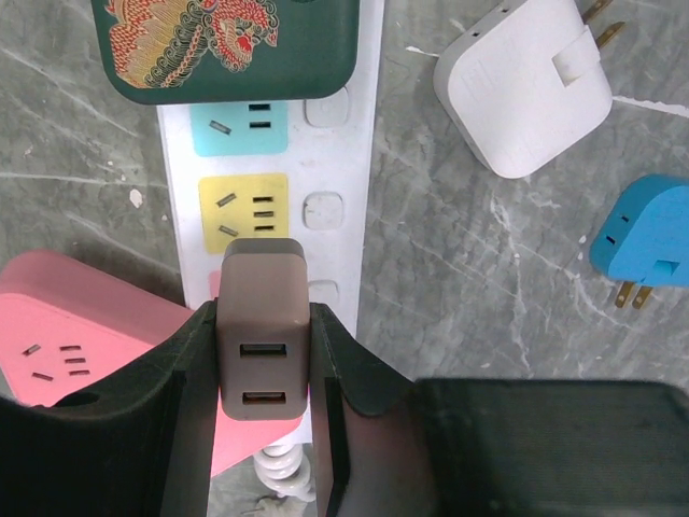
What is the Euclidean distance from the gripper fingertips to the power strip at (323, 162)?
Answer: 6.4cm
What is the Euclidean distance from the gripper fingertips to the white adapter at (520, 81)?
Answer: 13.5cm
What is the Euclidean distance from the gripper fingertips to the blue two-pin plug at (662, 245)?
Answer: 21.2cm
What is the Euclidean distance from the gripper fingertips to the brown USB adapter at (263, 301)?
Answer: 2.1cm
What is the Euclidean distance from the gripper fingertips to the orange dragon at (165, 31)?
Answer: 8.6cm
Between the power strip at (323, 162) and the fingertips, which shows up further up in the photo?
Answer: the power strip at (323, 162)
